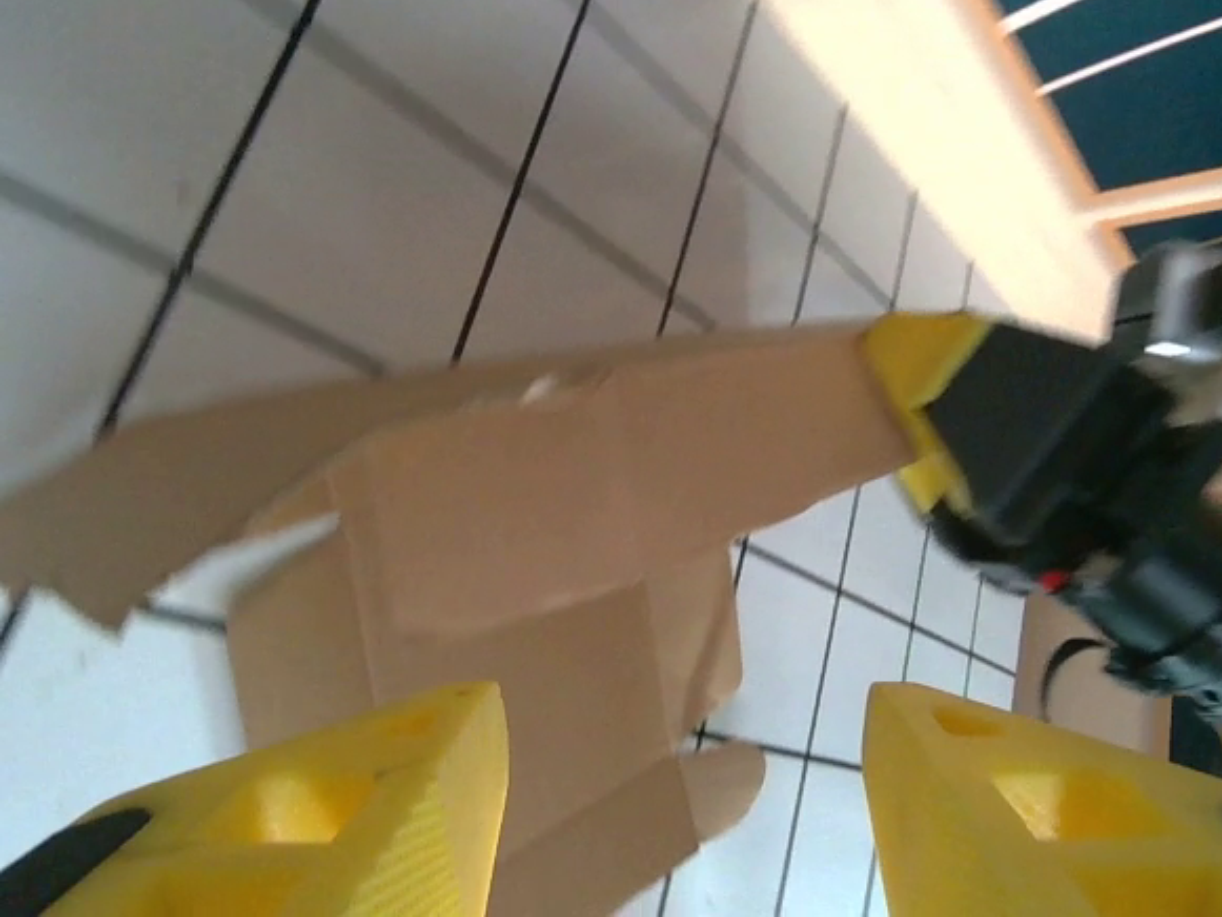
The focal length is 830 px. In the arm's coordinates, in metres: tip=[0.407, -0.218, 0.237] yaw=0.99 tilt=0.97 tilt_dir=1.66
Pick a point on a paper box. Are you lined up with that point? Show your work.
Paper box: pixel (520, 526)
Spot straight below the gripper: (106, 570)
Gap right in the picture ~ 0.035 m
Gap up in the picture ~ 0.017 m
Picture right, in the arm's axes = (cos(yaw), sin(yaw)) = (cos(0.99), sin(0.99)) = (0.549, 0.836)
Picture up, in the arm's axes = (-sin(yaw), cos(yaw)) = (-0.836, 0.549)
Move = gap right * picture right + gap up * picture up = 0.035 * (0.549, 0.836) + 0.017 * (-0.836, 0.549) = (0.005, 0.039) m
Target = tip + move = (0.407, -0.218) + (0.005, 0.039) = (0.412, -0.179) m
Length of the move = sqrt(0.005**2 + 0.039**2) = 0.039 m
Lined up (within 0.02 m)? 0.039 >= 0.02, so no
